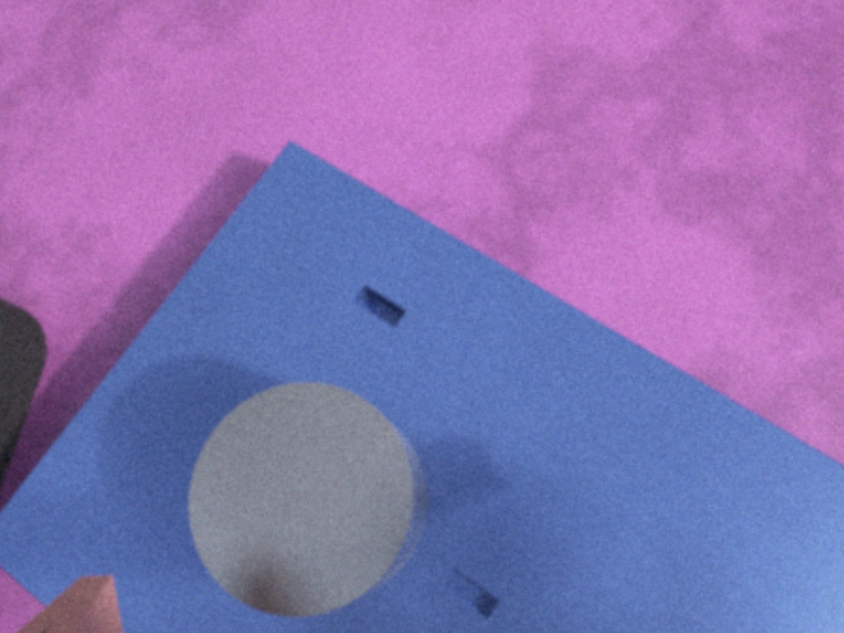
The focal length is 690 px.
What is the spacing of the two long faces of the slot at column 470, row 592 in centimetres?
0.4
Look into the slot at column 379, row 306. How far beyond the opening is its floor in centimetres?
0.8
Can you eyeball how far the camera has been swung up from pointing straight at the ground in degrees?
18
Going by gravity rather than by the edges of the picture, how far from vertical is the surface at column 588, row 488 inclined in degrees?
90
